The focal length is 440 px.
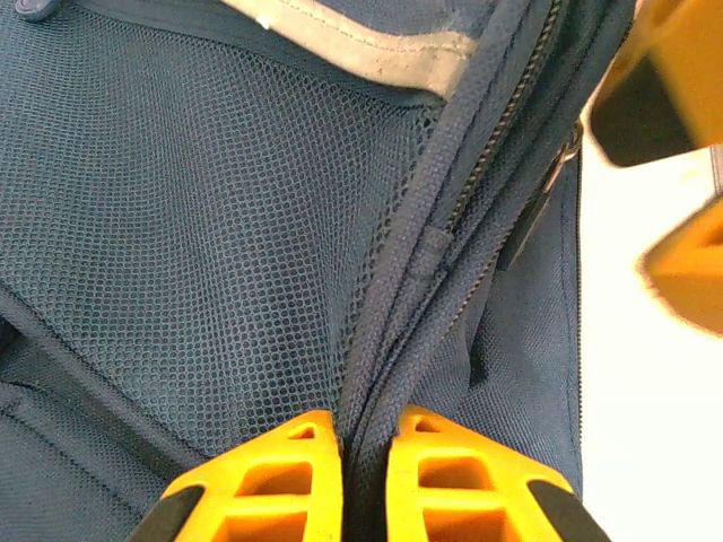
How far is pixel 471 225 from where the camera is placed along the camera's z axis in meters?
0.08

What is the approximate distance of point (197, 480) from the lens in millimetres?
65

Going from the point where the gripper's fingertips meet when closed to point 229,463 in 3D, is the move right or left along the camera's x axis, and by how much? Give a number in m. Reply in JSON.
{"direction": "left", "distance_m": 0.021}

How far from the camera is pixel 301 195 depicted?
0.366 ft

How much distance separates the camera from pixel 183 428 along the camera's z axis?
0.10 m

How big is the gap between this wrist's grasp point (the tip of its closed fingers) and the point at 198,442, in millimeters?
37

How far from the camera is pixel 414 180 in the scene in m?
0.07

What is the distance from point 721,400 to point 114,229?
0.29 m

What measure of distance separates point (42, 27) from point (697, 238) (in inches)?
8.13

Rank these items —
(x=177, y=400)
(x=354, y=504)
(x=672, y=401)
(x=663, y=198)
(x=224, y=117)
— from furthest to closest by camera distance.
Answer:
(x=663, y=198)
(x=672, y=401)
(x=224, y=117)
(x=177, y=400)
(x=354, y=504)

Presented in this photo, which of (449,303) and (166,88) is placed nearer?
(449,303)

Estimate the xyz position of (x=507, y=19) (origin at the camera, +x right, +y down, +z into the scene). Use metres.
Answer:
(0.023, -0.037, 0.066)

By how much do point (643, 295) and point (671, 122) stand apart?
191 millimetres

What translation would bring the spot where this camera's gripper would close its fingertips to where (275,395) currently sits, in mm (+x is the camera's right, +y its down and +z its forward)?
(-19, -5, 6)

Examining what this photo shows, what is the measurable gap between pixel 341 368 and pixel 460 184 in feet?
0.13

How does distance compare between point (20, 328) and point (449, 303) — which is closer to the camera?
point (449, 303)

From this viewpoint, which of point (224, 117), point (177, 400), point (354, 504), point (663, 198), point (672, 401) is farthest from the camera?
point (663, 198)

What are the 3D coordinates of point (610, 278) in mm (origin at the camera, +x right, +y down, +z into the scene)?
(150, 6, 258)

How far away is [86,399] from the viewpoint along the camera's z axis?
10.9 centimetres

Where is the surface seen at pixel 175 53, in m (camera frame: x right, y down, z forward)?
(-0.058, -0.068, 0.139)

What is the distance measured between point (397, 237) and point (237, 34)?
0.09 meters

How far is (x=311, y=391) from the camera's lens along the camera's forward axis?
0.10 m

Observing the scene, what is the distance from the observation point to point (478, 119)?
0.07 metres

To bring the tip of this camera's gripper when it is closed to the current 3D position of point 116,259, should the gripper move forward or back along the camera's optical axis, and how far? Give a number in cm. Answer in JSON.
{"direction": "forward", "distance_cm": 2.4}

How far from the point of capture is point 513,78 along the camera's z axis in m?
0.07

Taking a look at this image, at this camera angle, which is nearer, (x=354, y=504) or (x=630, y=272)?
(x=354, y=504)

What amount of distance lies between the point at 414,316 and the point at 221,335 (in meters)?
0.05
